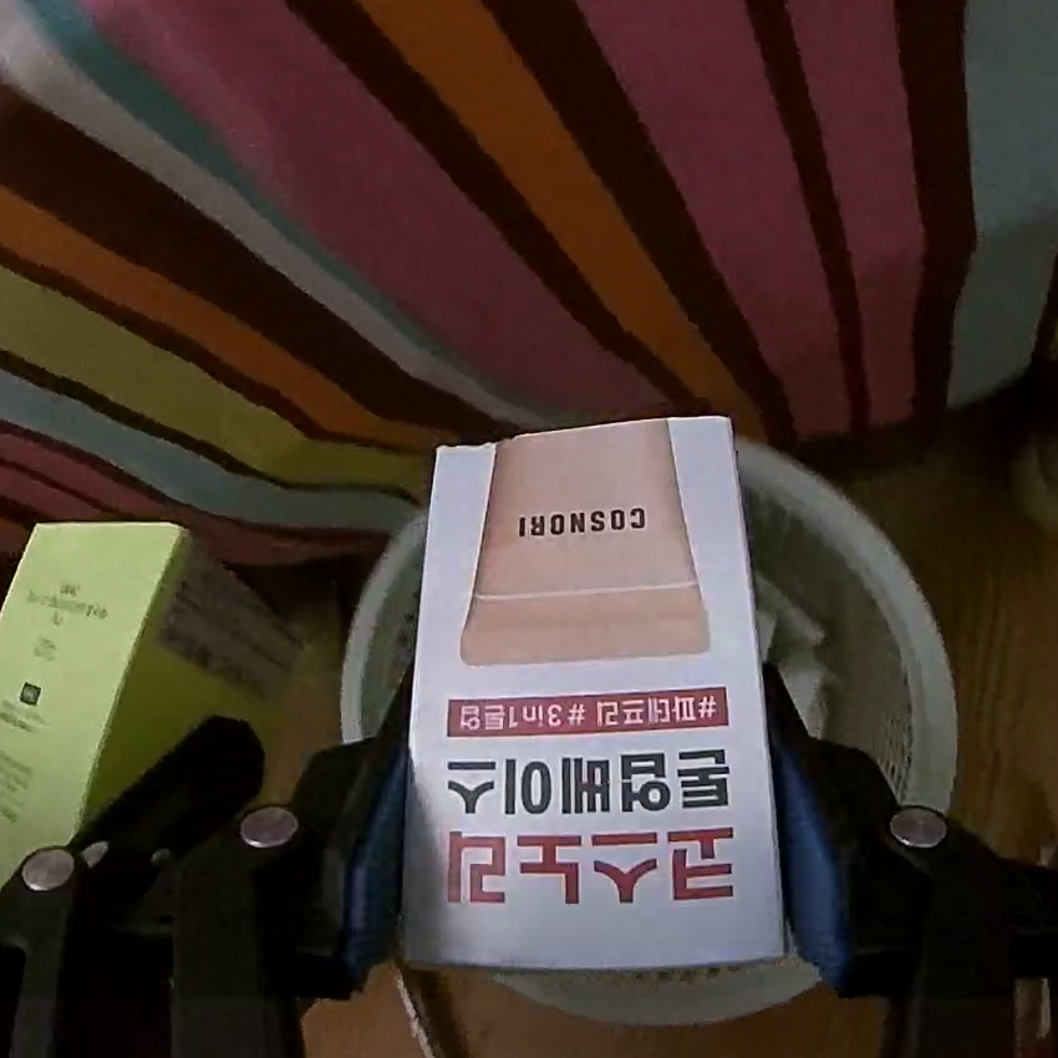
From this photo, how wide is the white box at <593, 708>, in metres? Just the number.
0.044
